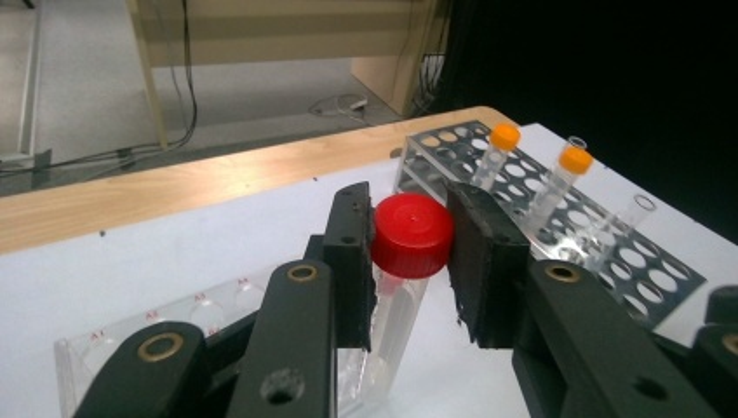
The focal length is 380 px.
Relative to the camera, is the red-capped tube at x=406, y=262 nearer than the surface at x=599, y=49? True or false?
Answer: True.
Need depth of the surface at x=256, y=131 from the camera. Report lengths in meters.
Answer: The estimated depth of the surface at x=256, y=131 from the camera is 1.730m.
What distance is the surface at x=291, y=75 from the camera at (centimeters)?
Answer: The distance between the lens and the surface at x=291, y=75 is 224.1cm.
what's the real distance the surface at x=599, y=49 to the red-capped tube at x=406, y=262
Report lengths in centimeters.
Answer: distance from the surface at x=599, y=49 to the red-capped tube at x=406, y=262 is roughly 122.3cm
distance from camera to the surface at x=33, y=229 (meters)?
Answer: The camera is separated from the surface at x=33, y=229 by 0.331m.
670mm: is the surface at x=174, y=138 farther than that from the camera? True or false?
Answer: True.
